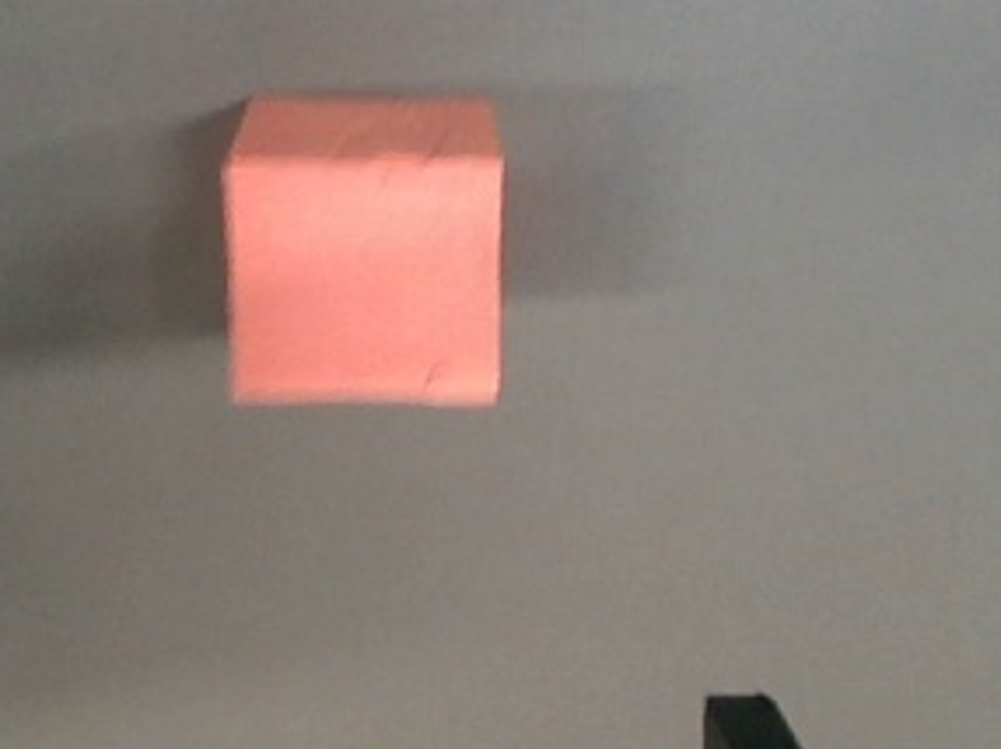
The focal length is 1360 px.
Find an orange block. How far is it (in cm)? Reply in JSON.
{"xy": [362, 257], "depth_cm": 30.9}
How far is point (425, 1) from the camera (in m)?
0.349
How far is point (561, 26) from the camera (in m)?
0.351
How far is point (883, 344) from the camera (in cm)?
38.4
